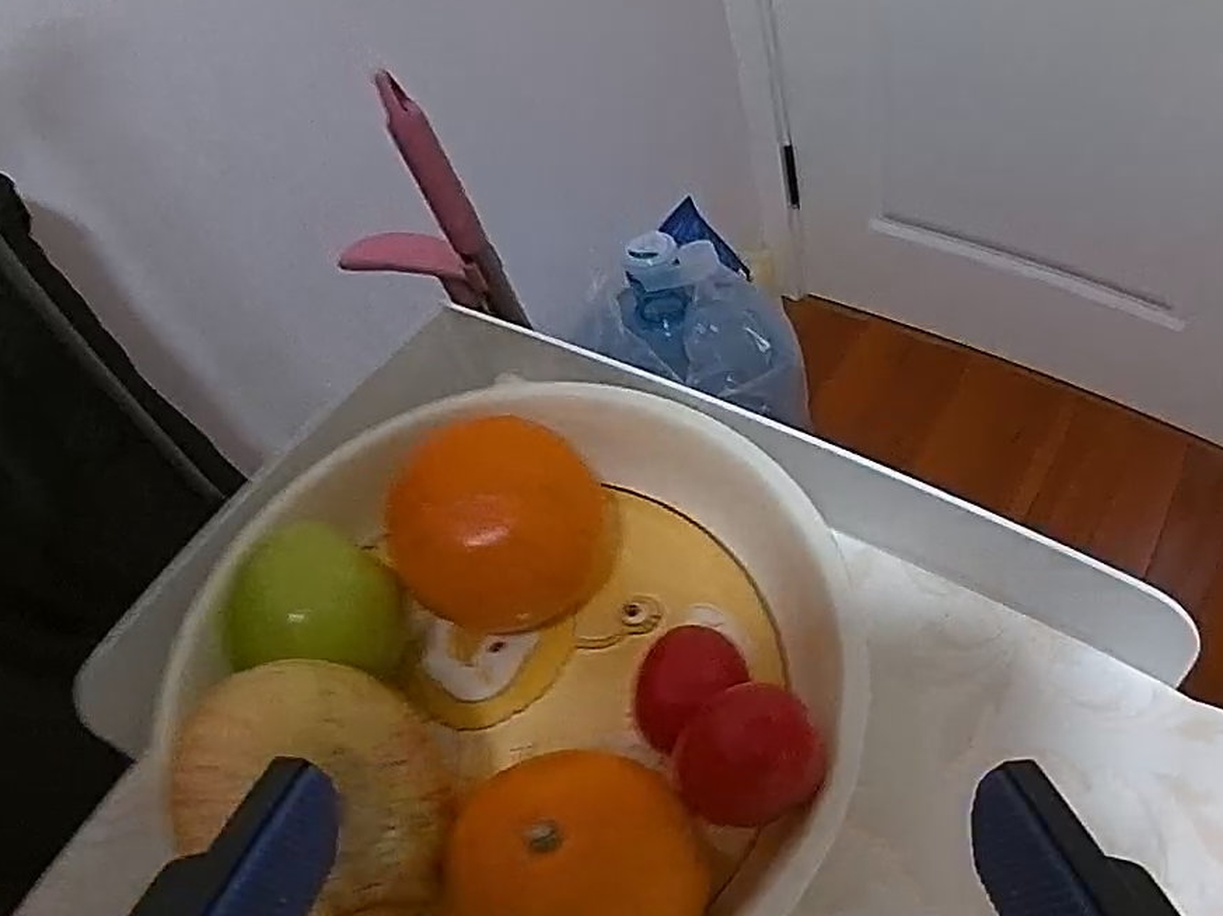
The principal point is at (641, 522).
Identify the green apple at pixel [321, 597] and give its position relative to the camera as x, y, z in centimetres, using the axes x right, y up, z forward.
(-8.6, -1.5, 21.5)

